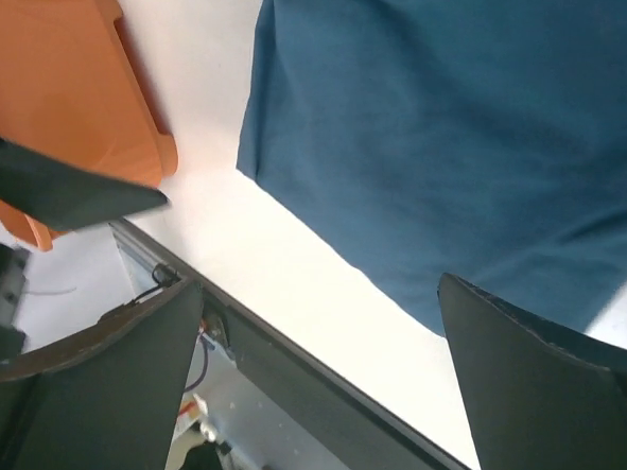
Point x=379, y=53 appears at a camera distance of 19.8 centimetres.
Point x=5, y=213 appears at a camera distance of 56.0 centimetres.
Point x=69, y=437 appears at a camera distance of 7.3 centimetres.
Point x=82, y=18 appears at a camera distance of 41.1 centimetres.
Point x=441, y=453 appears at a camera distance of 37.6 centimetres.
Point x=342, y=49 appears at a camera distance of 20.6 centimetres.
